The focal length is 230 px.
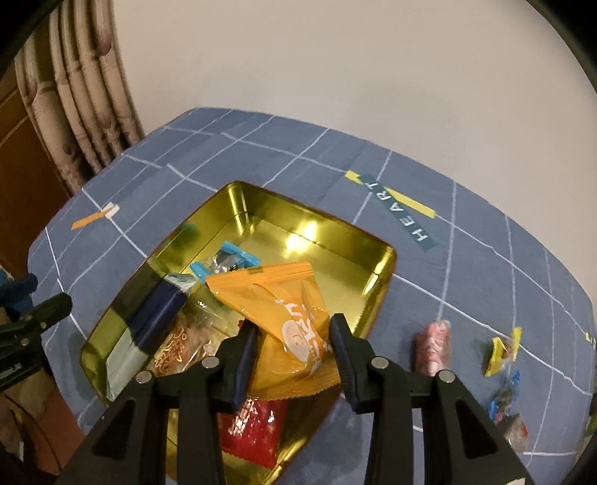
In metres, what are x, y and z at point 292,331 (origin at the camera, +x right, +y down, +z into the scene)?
(-0.001, 0.032, 0.097)

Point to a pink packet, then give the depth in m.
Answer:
[433,347], 0.145 m

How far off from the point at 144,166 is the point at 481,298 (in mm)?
555

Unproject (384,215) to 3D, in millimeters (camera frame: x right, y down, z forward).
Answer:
(110, -52, 261)

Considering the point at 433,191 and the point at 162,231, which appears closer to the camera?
the point at 162,231

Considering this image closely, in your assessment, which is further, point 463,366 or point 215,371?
point 463,366

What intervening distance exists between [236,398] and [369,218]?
0.24 m

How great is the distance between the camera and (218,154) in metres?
0.33

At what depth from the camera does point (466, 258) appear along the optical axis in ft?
0.74

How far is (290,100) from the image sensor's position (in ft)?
1.23

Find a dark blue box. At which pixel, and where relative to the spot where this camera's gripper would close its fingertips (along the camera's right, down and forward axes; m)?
[156, 317], offset (-0.104, 0.008, 0.017)

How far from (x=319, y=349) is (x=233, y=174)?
27.8cm

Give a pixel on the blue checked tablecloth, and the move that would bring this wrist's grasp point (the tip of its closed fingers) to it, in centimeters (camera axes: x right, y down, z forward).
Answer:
(466, 283), offset (19.6, -0.8, 7.8)

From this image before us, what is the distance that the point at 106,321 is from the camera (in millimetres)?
137

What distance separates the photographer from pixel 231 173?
0.30 m

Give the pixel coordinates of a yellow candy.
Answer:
(503,351)

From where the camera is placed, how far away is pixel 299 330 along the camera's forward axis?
99mm

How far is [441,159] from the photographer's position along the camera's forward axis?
0.30m

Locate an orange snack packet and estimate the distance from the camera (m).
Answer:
[283, 309], 0.104 m

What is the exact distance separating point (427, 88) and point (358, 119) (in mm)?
141

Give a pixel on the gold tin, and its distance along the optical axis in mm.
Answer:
(309, 231), 223 mm

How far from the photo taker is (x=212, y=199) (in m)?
0.20

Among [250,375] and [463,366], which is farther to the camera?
[463,366]
